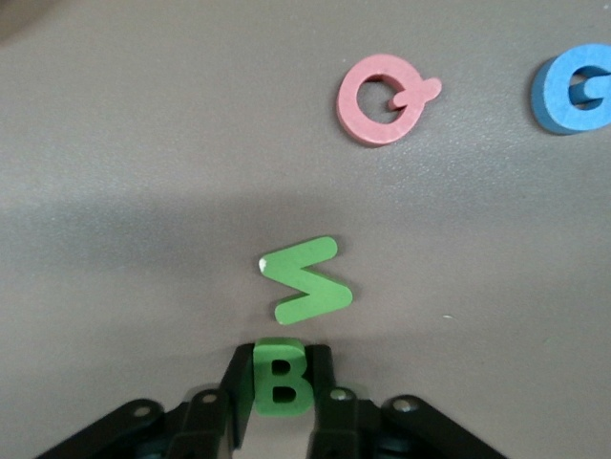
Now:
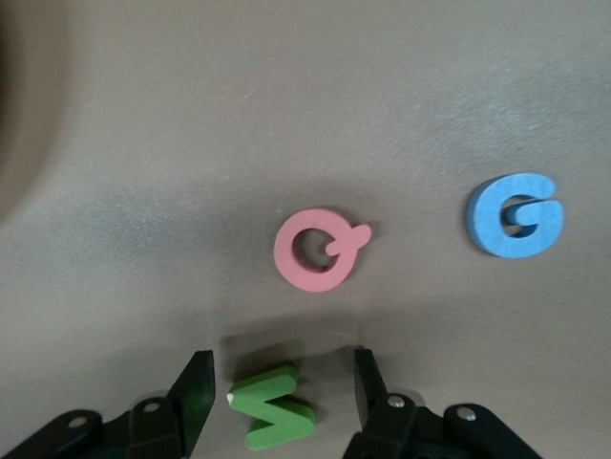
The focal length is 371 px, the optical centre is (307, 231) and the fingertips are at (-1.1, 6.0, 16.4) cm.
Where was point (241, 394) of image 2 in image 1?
[275, 260]
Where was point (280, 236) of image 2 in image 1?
[347, 80]
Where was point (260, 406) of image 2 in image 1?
[295, 274]
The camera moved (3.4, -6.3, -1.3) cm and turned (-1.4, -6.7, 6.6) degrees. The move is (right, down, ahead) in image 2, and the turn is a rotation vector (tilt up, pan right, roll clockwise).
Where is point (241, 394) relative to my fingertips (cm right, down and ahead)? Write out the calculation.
In image 1: (275, 260)
Lens distortion: small
Without the rotation = (275, 260) rotated by (1.4, 6.7, -6.6) degrees = (321, 252)
Shift in y = 252 - 394 = -142 px
Pixels from centre = 252 - 231 = 21 px
Depth = (focal length × move down - pixels from centre × move ahead) / shift = (371 × (-6.3) - 21 × (-1.3)) / (-142) = (-2337.3 - (-27.3)) / (-142) = -2310 / (-142) = 16.3 cm
Right of the camera = (x - centre x) × depth / focal length = (241 - 307) × 16.3 / 371 = -2.9 cm
Down from the camera = (y - centre y) × depth / focal length = (394 - 231) × 16.3 / 371 = 7.2 cm
Offset = (right, down, depth) - fingertips = (-2.9, 7.2, 16.3) - (-1.1, 6.0, 16.4) = (-1.8, 1.2, -0.1) cm
Would the fingertips close on that exact spot? maybe
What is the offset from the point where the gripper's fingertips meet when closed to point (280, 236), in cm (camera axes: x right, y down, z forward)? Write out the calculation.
In image 1: (347, 80)
Lens distortion: small
Without the rotation = (347, 80) rotated by (1.4, 6.7, -6.6) degrees = (373, 60)
Shift in y = 60 - 236 = -176 px
Pixels from centre = 60 - 231 = -171 px
Depth = (focal length × move down - pixels from centre × move ahead) / shift = (371 × (-6.3) - (-171) × (-1.3)) / (-176) = (-2337.3 - 222.3) / (-176) = -2559.6 / (-176) = 14.5 cm
Right of the camera = (x - centre x) × depth / focal length = (280 - 307) × 14.5 / 371 = -1.1 cm
Down from the camera = (y - centre y) × depth / focal length = (236 - 231) × 14.5 / 371 = 0.2 cm
Offset = (right, down, depth) - fingertips = (-1.1, 0.2, 14.5) - (-1.1, 6.0, 16.4) = (0.0, -5.8, -1.9) cm
Would the fingertips close on that exact spot? no
